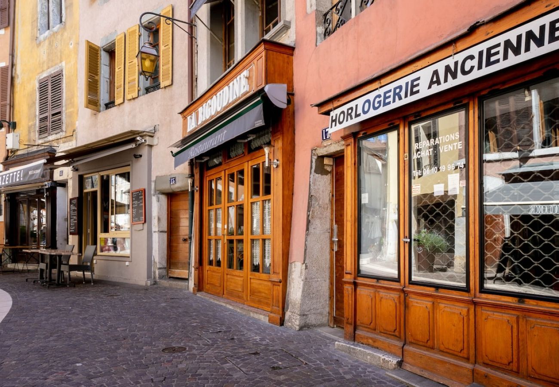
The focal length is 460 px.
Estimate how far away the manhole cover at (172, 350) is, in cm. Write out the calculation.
Opposite edges: (161, 350), (186, 349)
Actual size ≈ 27.8 cm
Size in the image = √((186 − 161)² + (350 − 349)²) = 25 px
Depth = focal length × actual size / size in the image = 460 × 27.8 / 25 = 511.5 cm
